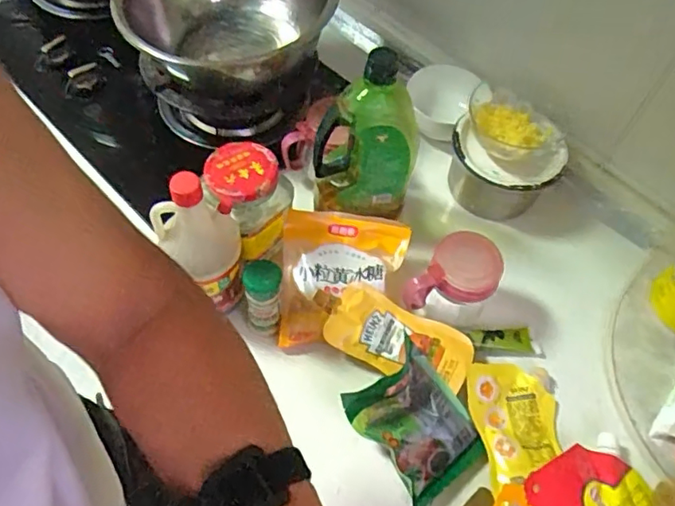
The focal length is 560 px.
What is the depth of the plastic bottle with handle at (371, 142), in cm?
65.8
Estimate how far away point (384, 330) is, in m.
0.635
